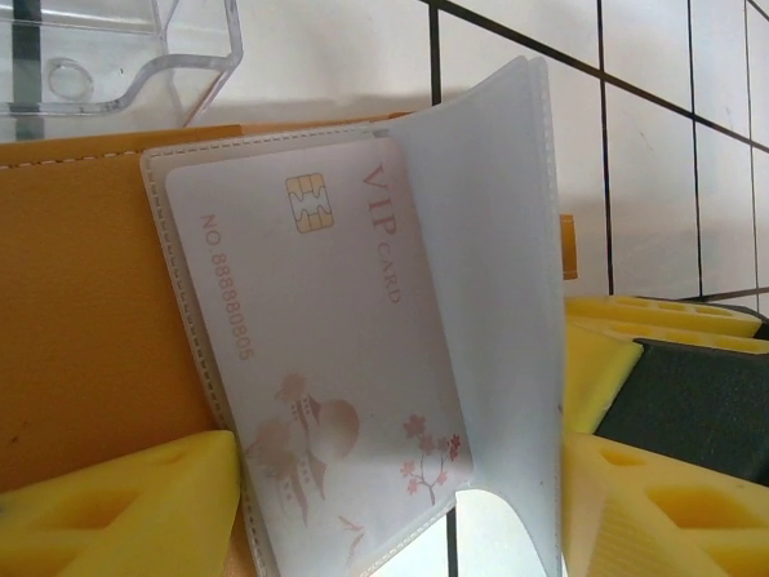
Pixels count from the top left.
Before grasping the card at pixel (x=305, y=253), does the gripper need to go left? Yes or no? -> yes
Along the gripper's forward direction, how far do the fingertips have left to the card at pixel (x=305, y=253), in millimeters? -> 20
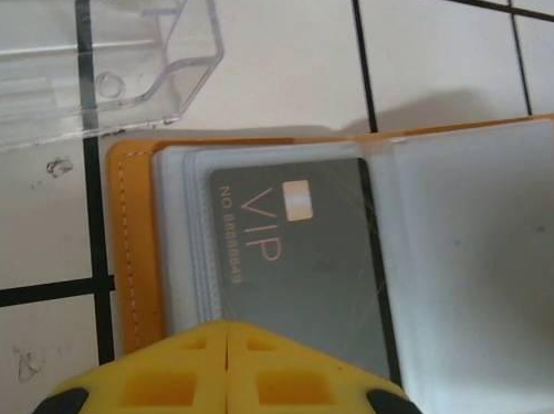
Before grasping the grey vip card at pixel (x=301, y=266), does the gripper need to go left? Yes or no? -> no
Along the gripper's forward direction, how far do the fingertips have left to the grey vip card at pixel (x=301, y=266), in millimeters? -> 31
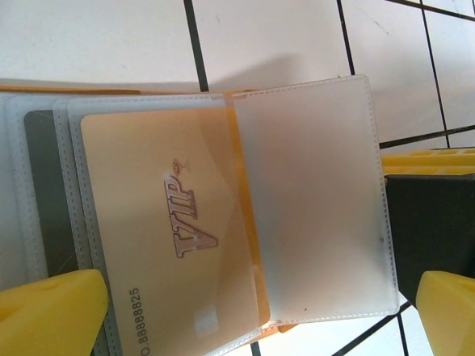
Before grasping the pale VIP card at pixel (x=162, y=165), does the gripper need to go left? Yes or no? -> yes
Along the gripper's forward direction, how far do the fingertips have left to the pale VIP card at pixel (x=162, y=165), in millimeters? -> 25
